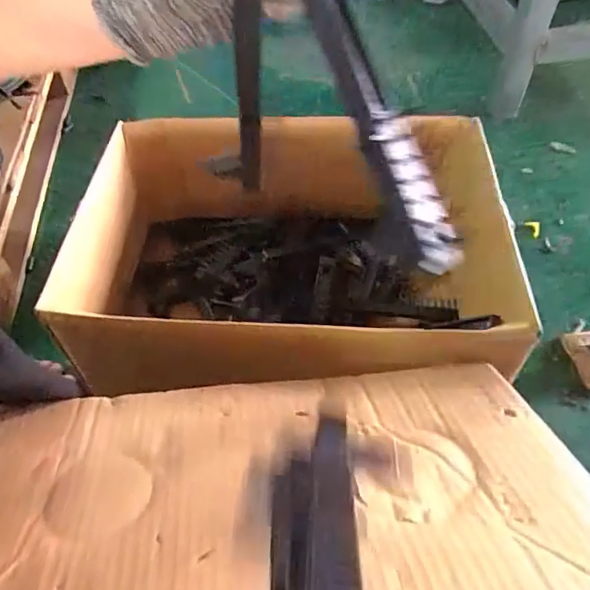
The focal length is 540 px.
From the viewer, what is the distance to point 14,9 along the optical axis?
257mm

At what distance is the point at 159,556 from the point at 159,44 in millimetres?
296

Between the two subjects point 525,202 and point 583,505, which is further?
point 525,202

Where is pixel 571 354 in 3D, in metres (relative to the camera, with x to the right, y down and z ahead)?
(0.330, 0.066, 0.699)

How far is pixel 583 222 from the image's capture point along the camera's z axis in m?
0.777

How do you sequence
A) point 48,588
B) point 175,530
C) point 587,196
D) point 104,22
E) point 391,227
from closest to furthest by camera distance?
point 104,22 → point 48,588 → point 175,530 → point 391,227 → point 587,196

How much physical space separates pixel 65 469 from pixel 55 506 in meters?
0.032

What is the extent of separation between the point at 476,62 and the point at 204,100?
0.495m

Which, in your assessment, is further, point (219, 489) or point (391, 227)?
point (391, 227)

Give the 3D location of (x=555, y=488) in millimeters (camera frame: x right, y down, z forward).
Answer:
(166, 122, 383)

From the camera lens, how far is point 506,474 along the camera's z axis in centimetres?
39.8

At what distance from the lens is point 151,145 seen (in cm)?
67.1

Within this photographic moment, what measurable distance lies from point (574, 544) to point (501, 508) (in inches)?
1.66

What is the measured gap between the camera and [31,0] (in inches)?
9.97

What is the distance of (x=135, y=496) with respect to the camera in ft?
1.231

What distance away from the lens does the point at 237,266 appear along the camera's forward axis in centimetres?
66.1

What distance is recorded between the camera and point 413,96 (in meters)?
1.013

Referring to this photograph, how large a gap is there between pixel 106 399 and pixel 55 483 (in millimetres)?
91

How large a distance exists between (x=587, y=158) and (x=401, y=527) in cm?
72.9

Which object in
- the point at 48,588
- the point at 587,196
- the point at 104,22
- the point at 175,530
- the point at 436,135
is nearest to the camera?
the point at 104,22

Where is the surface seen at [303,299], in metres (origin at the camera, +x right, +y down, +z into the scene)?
(0.007, 0.002, 0.665)

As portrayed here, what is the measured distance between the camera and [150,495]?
37.7 cm

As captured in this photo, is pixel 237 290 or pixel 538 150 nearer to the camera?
pixel 237 290
